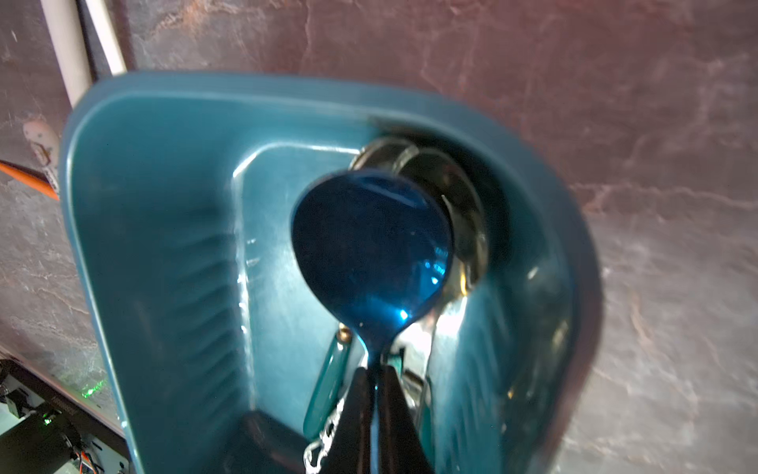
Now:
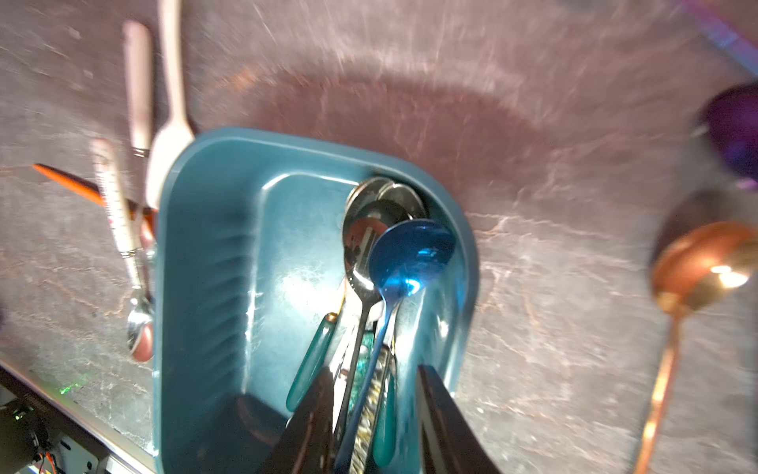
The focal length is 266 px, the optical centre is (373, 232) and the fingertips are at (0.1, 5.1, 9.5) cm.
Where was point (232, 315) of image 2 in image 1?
[224, 331]
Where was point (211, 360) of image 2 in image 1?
[205, 386]
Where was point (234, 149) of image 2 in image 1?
[146, 113]
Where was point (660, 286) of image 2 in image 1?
out of view
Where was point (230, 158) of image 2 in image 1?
[153, 131]
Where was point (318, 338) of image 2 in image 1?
[330, 358]
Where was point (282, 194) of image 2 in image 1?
[261, 177]
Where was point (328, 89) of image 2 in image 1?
[313, 5]
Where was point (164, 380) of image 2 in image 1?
[135, 430]
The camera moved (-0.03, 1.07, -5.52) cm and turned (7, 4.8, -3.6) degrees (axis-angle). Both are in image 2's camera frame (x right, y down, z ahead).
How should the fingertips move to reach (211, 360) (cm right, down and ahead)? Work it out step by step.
In image 1: (205, 386)
Lens distortion: small
Without the rotation = (205, 386) rotated by (-7, -4.8, 3.6) degrees = (143, 431)
Disparity in y = 431 - 360 = 71 px
Pixels from centre = 431 - 232 = 199 px
Depth = (focal length × move down - pixels from centre × move ahead) / disparity = (266 × 1.07 - 199 × (-5.52)) / 71 = (284.62 - (-1098.48)) / 71 = 1383.1 / 71 = 19.5 cm
Right of the camera ≈ -12.0 cm
Down from the camera ≈ 8.7 cm
From the fingertips = (right, down, depth) - fingertips = (-12.0, 8.7, 19.5) - (0.1, 5.1, 9.5) = (-12.1, 3.6, 10.0) cm
If I closed now, would that point be between the fingertips? no
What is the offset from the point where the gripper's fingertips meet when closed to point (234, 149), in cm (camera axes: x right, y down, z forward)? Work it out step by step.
In image 1: (146, 113)
Lens distortion: small
Without the rotation = (146, 113) rotated by (-7, -4.8, 3.6) degrees = (125, 128)
Disparity in x = 125 - 234 = -109 px
Pixels from centre = 125 - 373 = -248 px
Depth = (focal length × move right - pixels from centre × move ahead) / disparity = (266 × (-0.03) - (-248) × (-5.52)) / (-109) = (-7.98 - 1368.96) / (-109) = -1376.94 / (-109) = 12.6 cm
Right of the camera ≈ -6.5 cm
Down from the camera ≈ -3.7 cm
From the fingertips = (right, down, depth) - fingertips = (-6.5, -3.7, 12.6) - (0.1, 5.1, 9.5) = (-6.6, -8.8, 3.1) cm
If I closed now, would that point be between the fingertips? no
